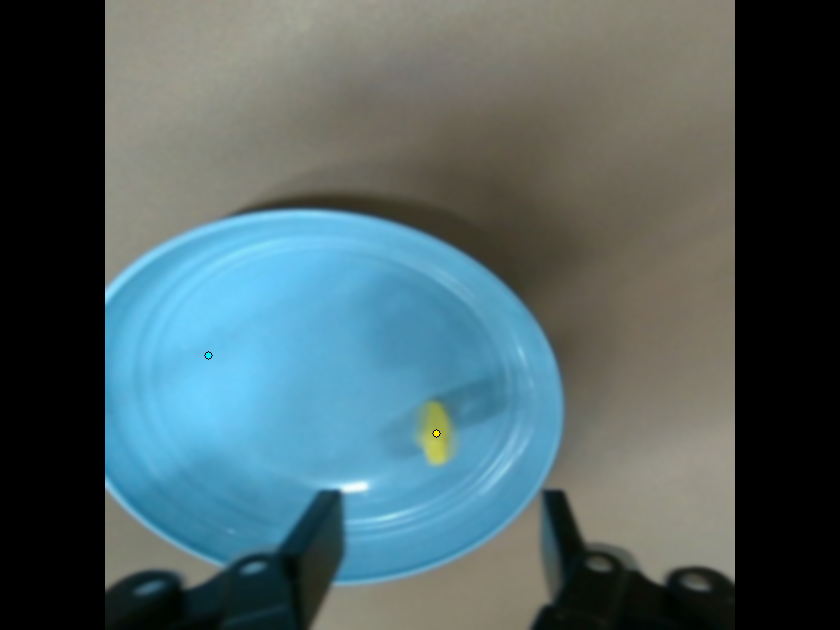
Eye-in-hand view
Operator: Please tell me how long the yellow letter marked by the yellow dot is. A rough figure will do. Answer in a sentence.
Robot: A ruler laid along the yellow letter marked by the yellow dot would read about 3 cm.
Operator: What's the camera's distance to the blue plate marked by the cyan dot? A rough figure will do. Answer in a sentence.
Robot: From the viewpoint of this photo, the blue plate marked by the cyan dot is 21 cm away.
